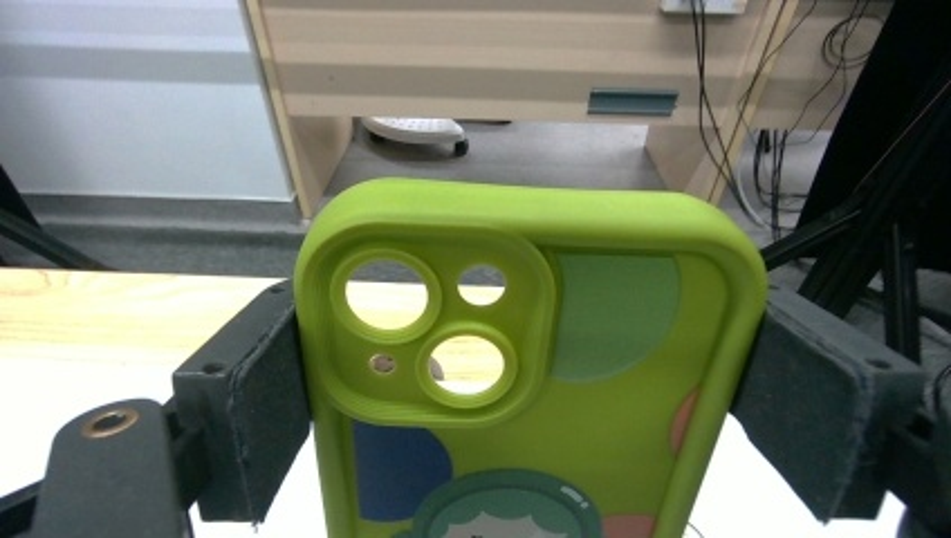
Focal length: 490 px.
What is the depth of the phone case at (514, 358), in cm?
8.1
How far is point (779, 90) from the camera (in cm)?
116.0
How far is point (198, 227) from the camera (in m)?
1.46
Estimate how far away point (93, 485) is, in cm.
5.0
